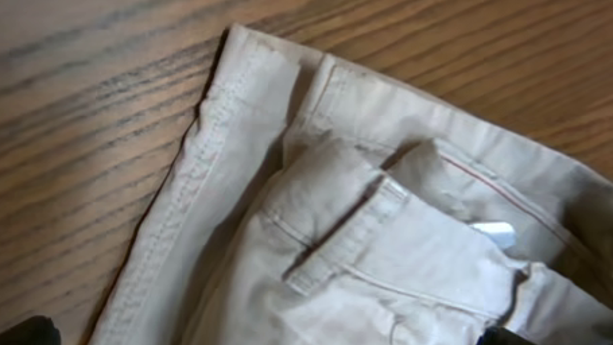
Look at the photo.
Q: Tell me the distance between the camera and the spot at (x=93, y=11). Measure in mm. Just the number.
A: 155
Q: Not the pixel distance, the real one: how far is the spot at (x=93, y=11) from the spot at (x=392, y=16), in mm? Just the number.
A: 139
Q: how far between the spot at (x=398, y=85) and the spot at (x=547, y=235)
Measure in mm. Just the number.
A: 137
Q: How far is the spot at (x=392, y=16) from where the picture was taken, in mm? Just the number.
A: 223
